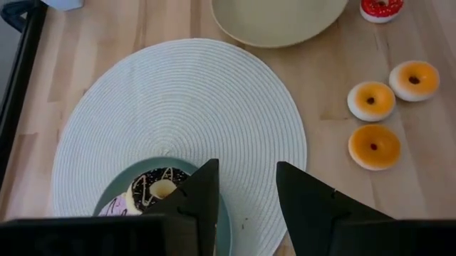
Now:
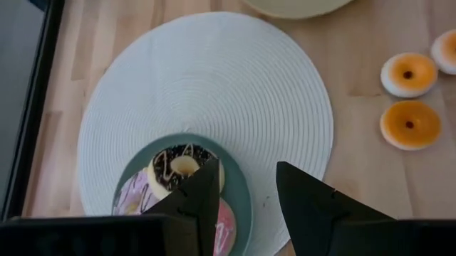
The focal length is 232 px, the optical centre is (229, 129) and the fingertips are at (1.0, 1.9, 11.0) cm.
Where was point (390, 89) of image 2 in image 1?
[355, 114]
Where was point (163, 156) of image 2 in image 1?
[142, 180]
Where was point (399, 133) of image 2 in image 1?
[365, 154]
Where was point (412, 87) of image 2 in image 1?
[375, 111]
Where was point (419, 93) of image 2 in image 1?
[381, 117]
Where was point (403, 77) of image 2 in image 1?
[367, 103]
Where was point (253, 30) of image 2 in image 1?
[231, 56]
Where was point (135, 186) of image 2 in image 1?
[113, 212]
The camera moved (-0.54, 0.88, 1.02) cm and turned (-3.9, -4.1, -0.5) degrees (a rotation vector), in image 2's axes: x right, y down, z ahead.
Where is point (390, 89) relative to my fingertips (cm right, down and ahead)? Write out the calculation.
Match in image 1: (355, 114)
Lens distortion: small
With the camera's turn undone = (355, 114) rotated by (3.9, 4.1, 0.5) degrees = (379, 98)
Parallax in x = 379 - 390 = -11 px
Pixels from centre = 379 - 229 = 150 px
Depth = (focal length · move right - pixels from centre · move ahead) / parallax = (232 · (-0.54) - 150 · 1.02) / (-11) = (-125.28 - 153) / (-11) = -278.28 / (-11) = 25.3 cm
Right of the camera = (x - centre x) · depth / focal length = (390 - 229) · 25.3 / 232 = 17.6 cm
Down from the camera = (y - centre y) · depth / focal length = (89 - 129) · 25.3 / 232 = -4.4 cm
From the fingertips = (right, down, depth) - fingertips = (17.6, -4.4, 25.3) - (1.0, 1.9, 11.0) = (16.6, -6.3, 14.3) cm
Is that point where the fingertips would close? no
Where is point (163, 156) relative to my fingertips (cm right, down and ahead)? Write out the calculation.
Match in image 1: (142, 180)
Lens distortion: small
With the camera's turn undone = (142, 180) rotated by (3.9, 4.1, 0.5) degrees = (161, 162)
Parallax in y = 162 - 156 = 6 px, too small to triangulate
Estimated depth ≈ 25.7 cm
Right of the camera = (x - centre x) · depth / focal length = (163 - 229) · 25.7 / 232 = -7.3 cm
Down from the camera = (y - centre y) · depth / focal length = (156 - 129) · 25.7 / 232 = 3.0 cm
From the fingertips = (right, down, depth) - fingertips = (-7.3, 3.0, 25.7) - (1.0, 1.9, 11.0) = (-8.3, 1.1, 14.7) cm
Is that point where the fingertips would close? no
